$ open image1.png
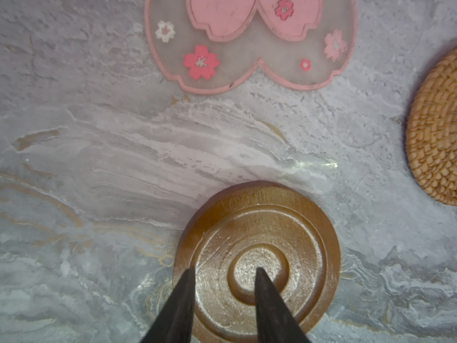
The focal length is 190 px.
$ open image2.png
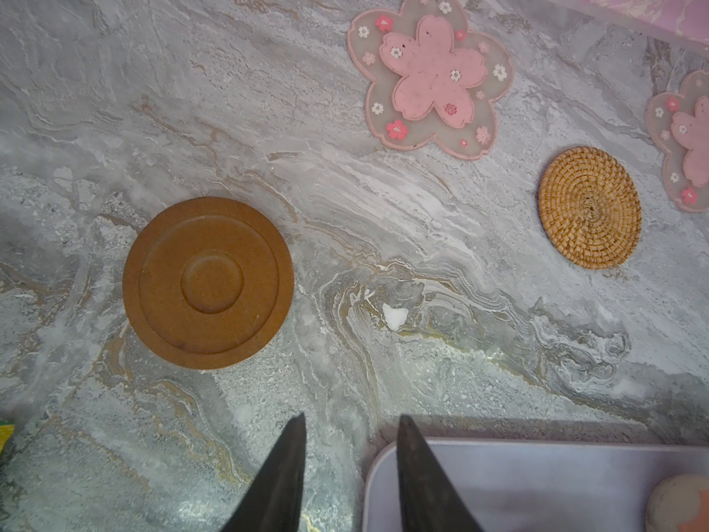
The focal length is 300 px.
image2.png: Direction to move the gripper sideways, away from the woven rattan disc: left.
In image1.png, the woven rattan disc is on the right.
